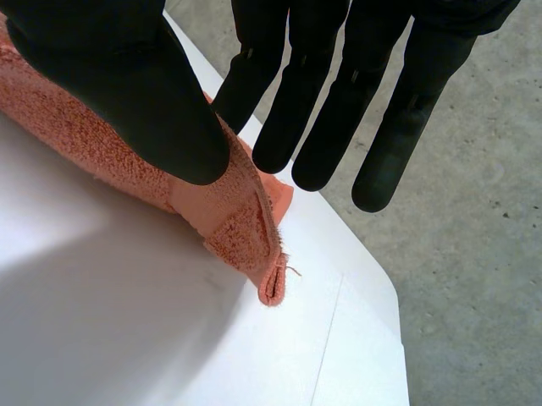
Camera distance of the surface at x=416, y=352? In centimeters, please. Estimated at 62.3 centimeters.
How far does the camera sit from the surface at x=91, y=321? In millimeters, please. The depth is 168 millimeters.
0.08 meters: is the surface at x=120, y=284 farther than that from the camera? yes
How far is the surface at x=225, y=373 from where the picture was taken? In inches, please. 8.0 inches from the camera.
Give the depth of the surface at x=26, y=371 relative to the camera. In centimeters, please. Approximately 13.9 centimeters.
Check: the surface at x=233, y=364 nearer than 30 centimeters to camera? yes
